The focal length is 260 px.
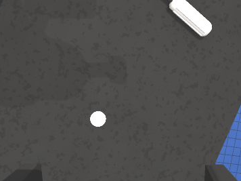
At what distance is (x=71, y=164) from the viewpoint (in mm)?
385

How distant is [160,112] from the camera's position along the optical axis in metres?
0.404

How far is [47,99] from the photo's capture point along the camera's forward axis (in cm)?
37.8

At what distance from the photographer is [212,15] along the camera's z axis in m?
0.412

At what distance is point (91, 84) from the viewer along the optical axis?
38.7 centimetres

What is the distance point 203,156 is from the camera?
16.40 inches
